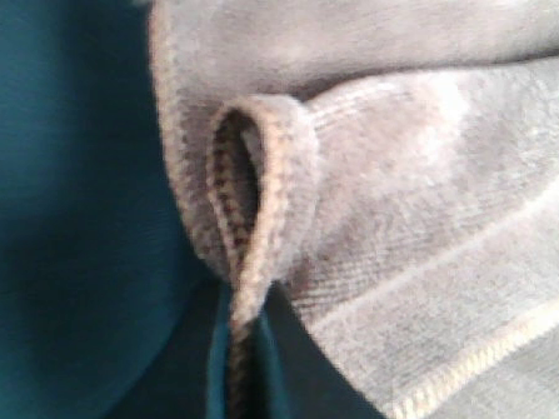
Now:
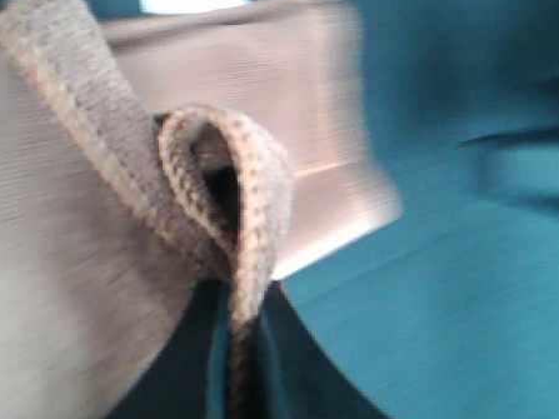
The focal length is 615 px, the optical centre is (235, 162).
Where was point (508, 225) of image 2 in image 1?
out of view
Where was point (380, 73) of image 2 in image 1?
out of view
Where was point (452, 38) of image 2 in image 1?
out of view
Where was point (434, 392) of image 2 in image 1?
out of view
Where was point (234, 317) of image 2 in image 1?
on the gripper
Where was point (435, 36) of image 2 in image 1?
out of view
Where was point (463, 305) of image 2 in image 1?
out of view
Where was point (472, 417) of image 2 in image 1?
out of view
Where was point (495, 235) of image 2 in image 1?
out of view
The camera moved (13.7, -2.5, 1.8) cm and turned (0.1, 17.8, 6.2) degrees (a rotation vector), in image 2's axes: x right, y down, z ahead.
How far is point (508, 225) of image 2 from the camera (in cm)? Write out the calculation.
Match in image 1: out of view, so can't triangulate
Depth by eye ≈ 35.6 cm
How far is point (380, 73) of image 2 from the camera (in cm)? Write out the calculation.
Match in image 1: out of view, so can't triangulate
Depth by eye ≈ 30.1 cm
